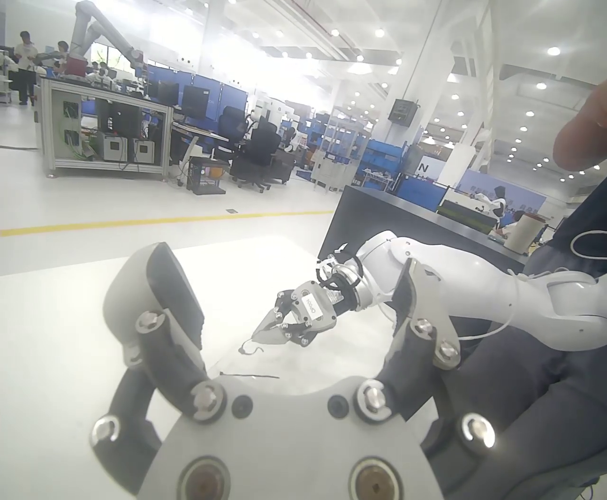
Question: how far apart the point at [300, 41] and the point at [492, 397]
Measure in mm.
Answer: Around 8944 mm, point to point.

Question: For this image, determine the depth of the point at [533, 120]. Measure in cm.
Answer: That's 535.7 cm.

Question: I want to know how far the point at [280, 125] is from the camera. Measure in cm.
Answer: The camera is 461.2 cm from the point at [280, 125].

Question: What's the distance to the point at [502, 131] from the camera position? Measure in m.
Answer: 5.943 m or so.

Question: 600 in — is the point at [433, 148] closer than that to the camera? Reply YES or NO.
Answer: YES

